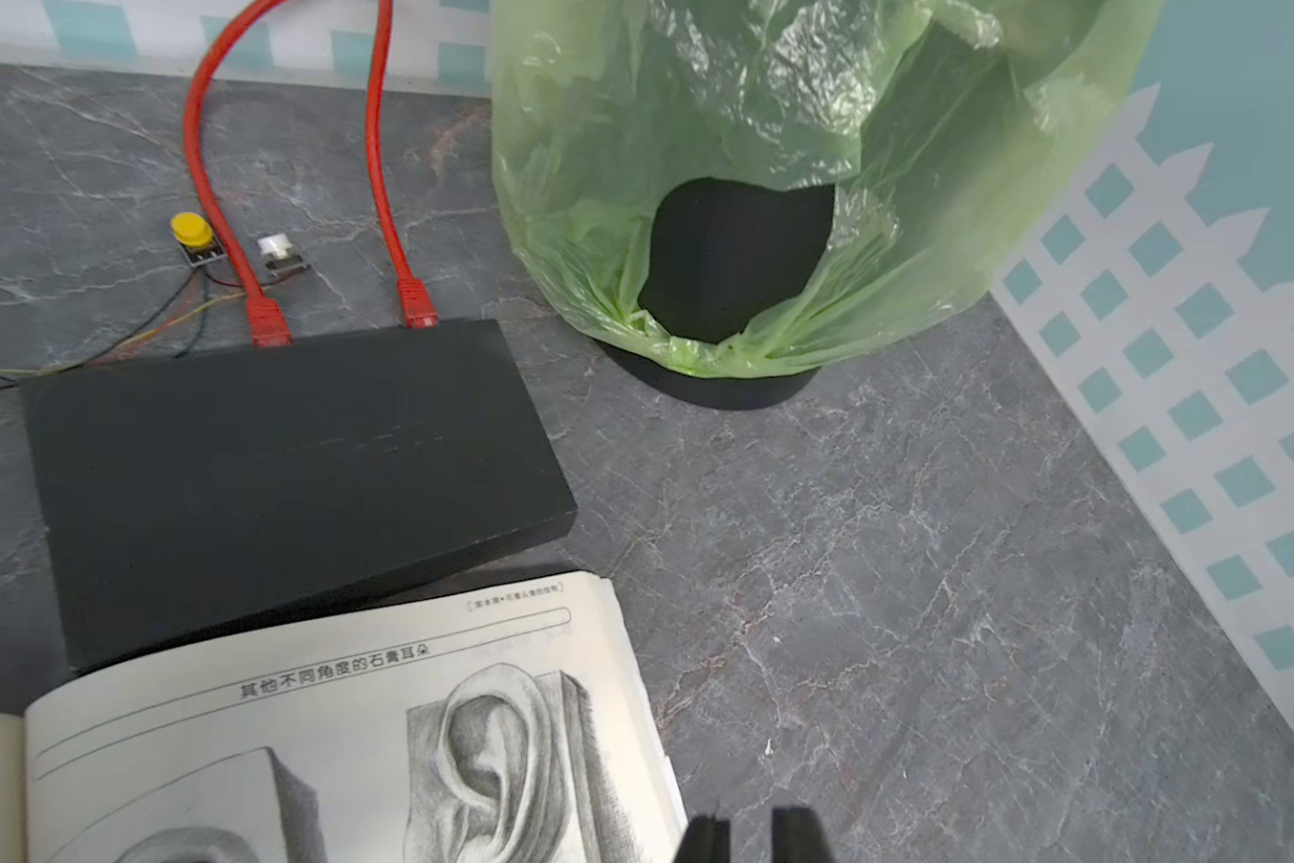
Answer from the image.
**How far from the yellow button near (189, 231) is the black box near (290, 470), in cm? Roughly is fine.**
Approximately 12 cm.

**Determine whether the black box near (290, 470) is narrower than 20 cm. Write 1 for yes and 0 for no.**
1

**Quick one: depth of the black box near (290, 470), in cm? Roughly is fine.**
That's 24 cm.

